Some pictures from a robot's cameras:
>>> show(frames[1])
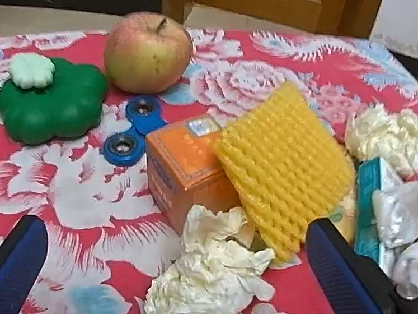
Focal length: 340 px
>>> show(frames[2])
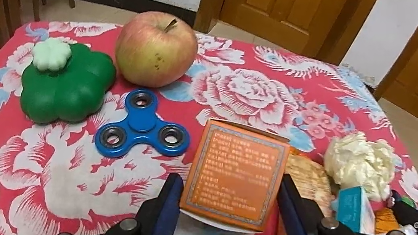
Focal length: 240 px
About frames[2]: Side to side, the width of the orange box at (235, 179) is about 43 millimeters.
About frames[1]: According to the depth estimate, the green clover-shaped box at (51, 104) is 246 millimeters from the camera.
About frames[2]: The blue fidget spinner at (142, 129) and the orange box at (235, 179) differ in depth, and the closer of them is the orange box.
